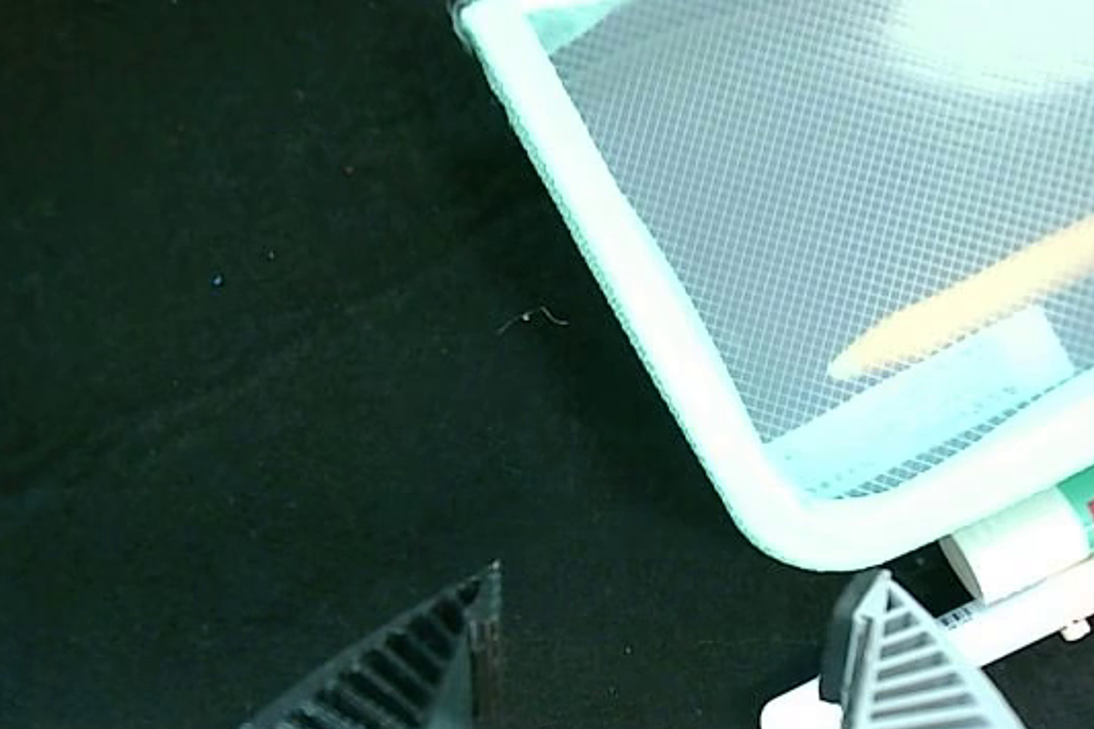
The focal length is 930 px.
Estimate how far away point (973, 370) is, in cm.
18.3
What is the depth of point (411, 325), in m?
0.19
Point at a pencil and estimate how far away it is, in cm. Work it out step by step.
Pixel: (1041, 276)
Opposite edges: (1032, 243), (1057, 291)
Apparent size = √((1057 - 1032)² + (291 - 243)²) = 54 px
Real size ≈ 1.0 cm
Distance = focal length · real size / apparent size = 930 · 1.0 / 54 = 17.2 cm
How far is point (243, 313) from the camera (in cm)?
19.7
